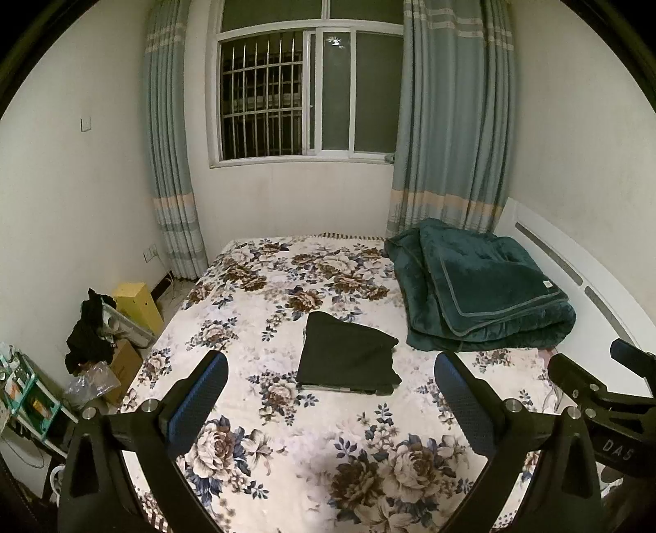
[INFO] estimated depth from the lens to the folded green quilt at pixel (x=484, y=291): 800 mm
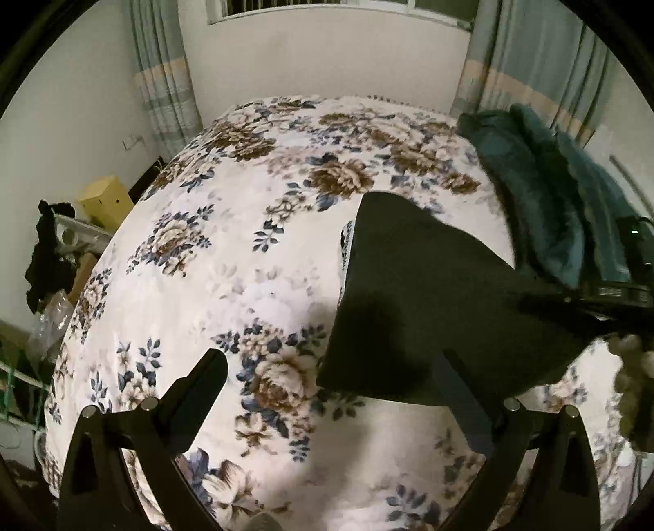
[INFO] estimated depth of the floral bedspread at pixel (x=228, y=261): 448 mm
